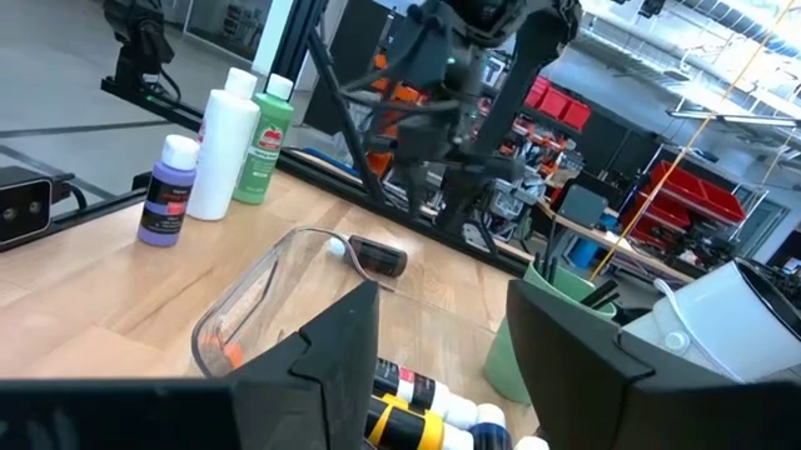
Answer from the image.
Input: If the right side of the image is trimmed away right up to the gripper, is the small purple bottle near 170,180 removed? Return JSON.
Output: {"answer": "no"}
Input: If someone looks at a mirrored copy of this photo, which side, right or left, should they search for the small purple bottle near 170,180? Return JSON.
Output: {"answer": "right"}
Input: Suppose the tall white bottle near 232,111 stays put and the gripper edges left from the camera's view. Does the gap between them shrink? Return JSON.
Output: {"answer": "yes"}
